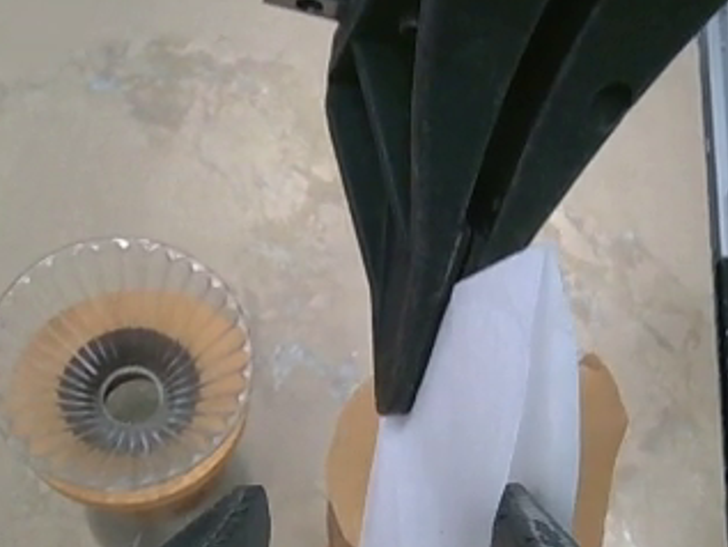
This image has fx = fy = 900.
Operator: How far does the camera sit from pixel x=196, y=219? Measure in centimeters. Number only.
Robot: 60.8
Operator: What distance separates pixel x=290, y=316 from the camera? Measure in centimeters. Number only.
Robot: 57.7
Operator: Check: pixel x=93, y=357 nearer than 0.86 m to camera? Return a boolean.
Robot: True
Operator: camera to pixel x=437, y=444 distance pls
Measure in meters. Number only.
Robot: 0.168
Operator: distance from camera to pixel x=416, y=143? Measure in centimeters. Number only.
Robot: 16.1
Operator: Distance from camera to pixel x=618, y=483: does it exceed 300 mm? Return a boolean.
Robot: True
